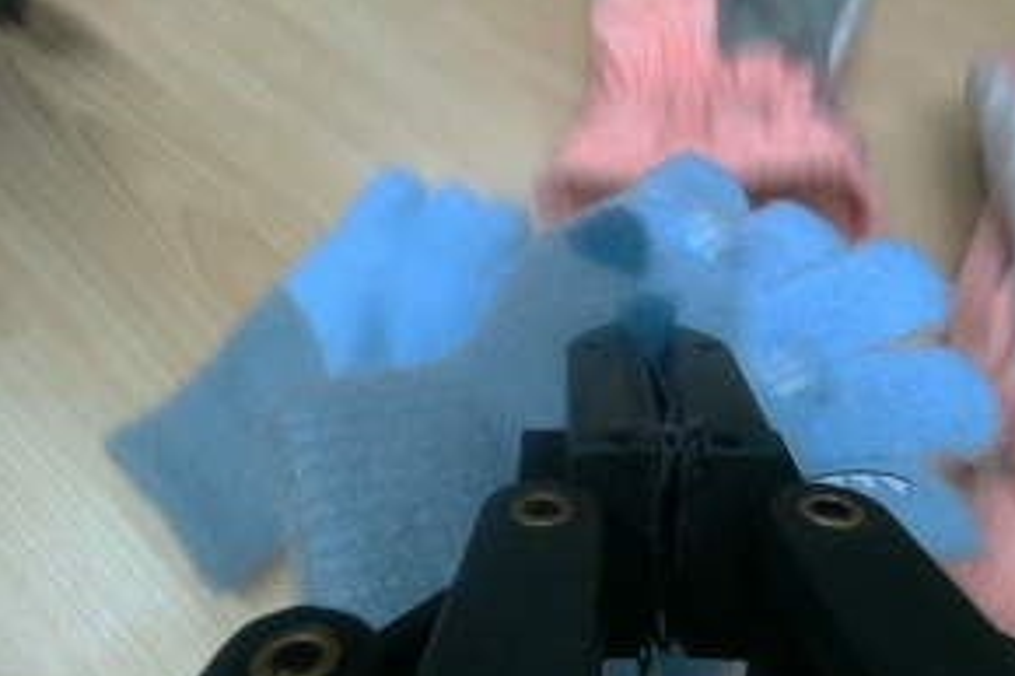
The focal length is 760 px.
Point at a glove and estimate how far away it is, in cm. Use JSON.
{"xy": [372, 309], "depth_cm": 22.5}
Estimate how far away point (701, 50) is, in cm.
23.6
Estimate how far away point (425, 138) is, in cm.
26.6
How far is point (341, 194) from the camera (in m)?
0.254
